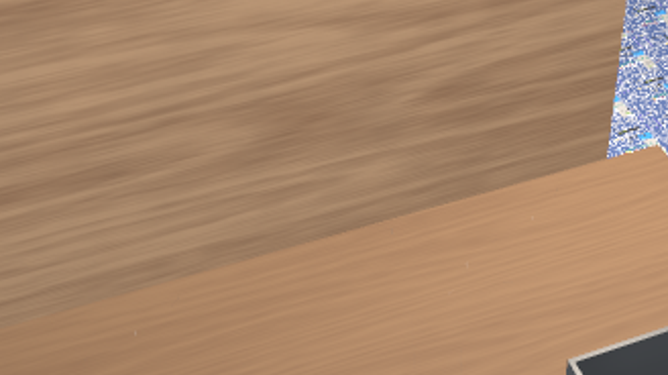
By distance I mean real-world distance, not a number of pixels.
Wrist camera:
| direct distance pixel column 489, row 159–pixel column 108, row 33 | 331 mm |
| pixel column 153, row 341 → pixel column 58, row 229 length | 155 mm |
| pixel column 135, row 359 depth value | 537 mm |
| measured depth of pixel column 153, row 341 | 546 mm |
| pixel column 108, row 33 range from camera | 565 mm |
| real distance pixel column 216, row 225 to pixel column 135, row 359 | 172 mm |
| deeper of pixel column 125, row 76 and pixel column 489, row 159 | Pixel column 489, row 159 |
